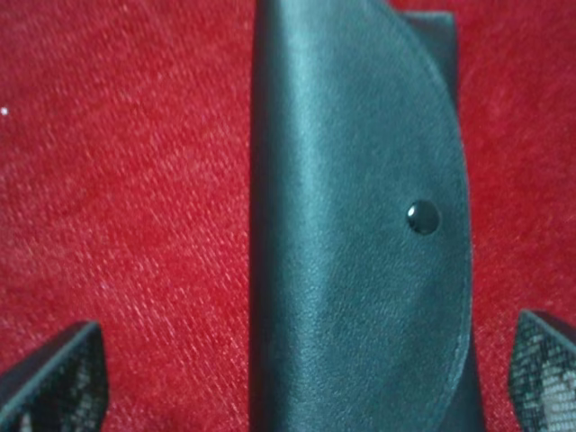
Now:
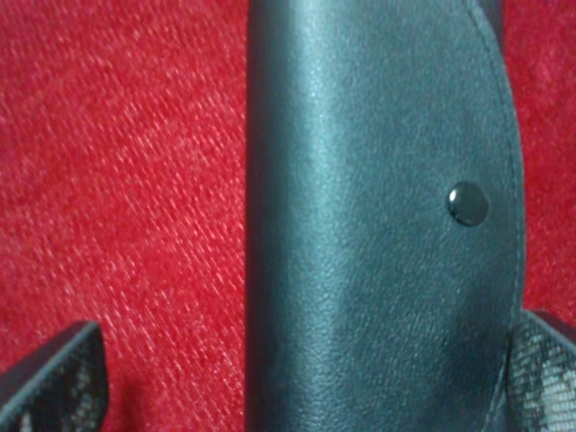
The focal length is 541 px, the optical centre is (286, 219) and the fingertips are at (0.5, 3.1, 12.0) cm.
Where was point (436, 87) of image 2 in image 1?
[399, 127]
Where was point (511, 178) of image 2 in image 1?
[459, 197]
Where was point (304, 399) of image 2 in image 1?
[294, 366]
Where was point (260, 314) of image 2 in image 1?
[260, 304]
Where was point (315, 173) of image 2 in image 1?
[303, 193]
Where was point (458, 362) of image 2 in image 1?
[417, 340]
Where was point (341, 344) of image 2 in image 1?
[323, 324]
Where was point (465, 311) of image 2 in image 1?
[422, 301]
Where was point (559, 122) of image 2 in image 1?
[509, 150]
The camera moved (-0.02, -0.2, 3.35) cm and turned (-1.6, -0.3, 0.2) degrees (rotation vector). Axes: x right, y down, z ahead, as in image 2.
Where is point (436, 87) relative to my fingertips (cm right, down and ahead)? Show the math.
In image 1: (399, 127)
Lens distortion: small
Corrected for the turn = (399, 127) rotated by (1.6, 0.3, -0.2) degrees = (402, 111)
Shift in x = 402 − 436 = -34 px
Pixels from centre = 402 − 286 = 116 px
Depth = (focal length × move right − pixels from centre × move ahead) / shift = (541 × (-0.02) − 116 × 3.35) / (-34) = (-10.82 − 388.6) / (-34) = -399.42 / (-34) = 11.7 cm
Right of the camera = (x − centre x) × depth / focal length = (436 − 286) × 11.7 / 541 = 3.2 cm
Down from the camera = (y − centre y) × depth / focal length = (87 − 219) × 11.7 / 541 = -2.9 cm
Offset = (right, down, depth) − fingertips = (3.2, -2.9, 11.7) − (0.5, 3.1, 12.0) = (2.7, -6.0, -0.3) cm
Between the fingers? no
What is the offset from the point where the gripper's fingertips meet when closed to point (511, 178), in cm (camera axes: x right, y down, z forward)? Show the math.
In image 1: (459, 197)
Lens distortion: small
Corrected for the turn = (459, 197) rotated by (1.6, 0.3, -0.2) degrees = (462, 181)
Shift in x = 462 − 511 = -49 px
Pixels from centre = 462 − 286 = 176 px
Depth = (focal length × move right − pixels from centre × move ahead) / shift = (541 × (-0.02) − 176 × 3.35) / (-49) = (-10.82 − 589.6) / (-49) = -600.42 / (-49) = 12.3 cm
Right of the camera = (x − centre x) × depth / focal length = (511 − 286) × 12.3 / 541 = 5.1 cm
Down from the camera = (y − centre y) × depth / focal length = (178 − 219) × 12.3 / 541 = -0.9 cm
Offset = (right, down, depth) − fingertips = (5.1, -0.9, 12.3) − (0.5, 3.1, 12.0) = (4.6, -4.0, 0.3) cm
Between the fingers? no
